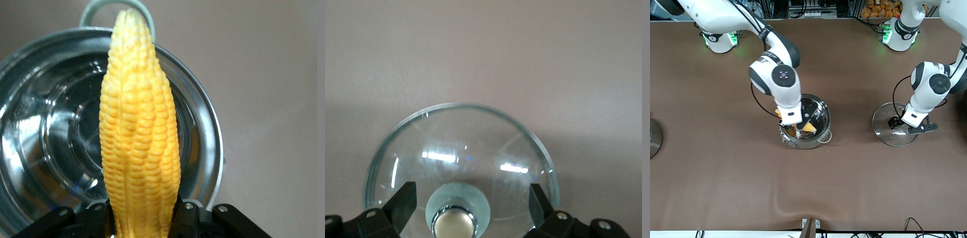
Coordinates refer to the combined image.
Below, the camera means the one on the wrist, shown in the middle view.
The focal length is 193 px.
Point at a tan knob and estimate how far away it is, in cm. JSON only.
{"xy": [455, 224], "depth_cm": 17.6}
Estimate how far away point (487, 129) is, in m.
0.245
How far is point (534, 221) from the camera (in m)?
0.135
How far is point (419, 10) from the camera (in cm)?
24.2
